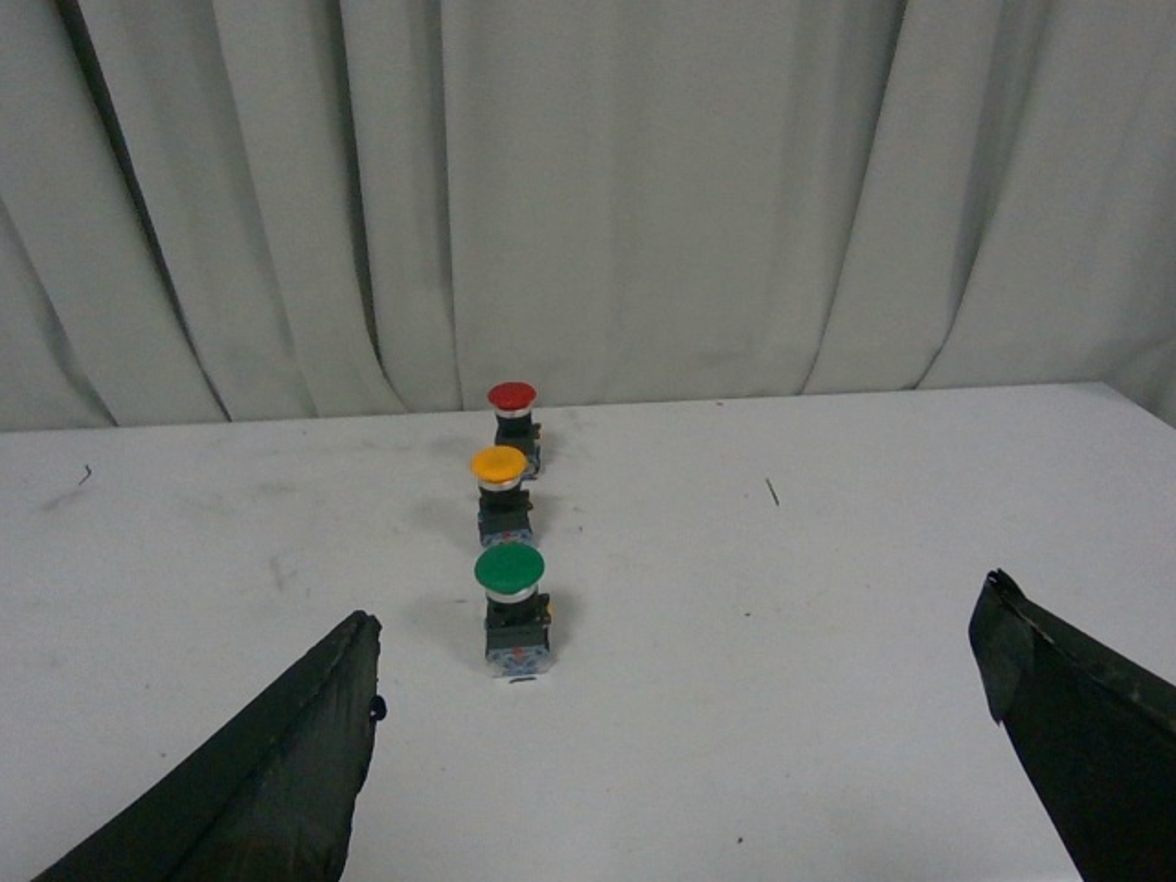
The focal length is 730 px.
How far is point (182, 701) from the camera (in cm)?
42.2
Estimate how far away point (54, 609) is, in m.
0.493
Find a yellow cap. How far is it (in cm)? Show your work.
Location: (500, 463)
Opposite edges: (471, 464), (526, 464)
Apparent size = 526 - 471 = 55 px
True size ≈ 3.7 cm
Depth = focal length * true size / apparent size = 730 * 3.7 / 55 = 49.1 cm
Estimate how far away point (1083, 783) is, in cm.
8.2
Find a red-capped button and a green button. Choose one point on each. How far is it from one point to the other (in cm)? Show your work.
Red-capped button: at (508, 395), depth ≈ 57.8 cm
Green button: at (508, 568), depth ≈ 40.1 cm
Offset in the image plane ≈ 10.9 cm
Depth offset = 57.8 - 40.1 = 17.7 cm
Straight-line distance = sqrt(offset in the image plane^2 + depth offset^2) = sqrt(10.9^2 + 17.7^2) = 20.8 cm
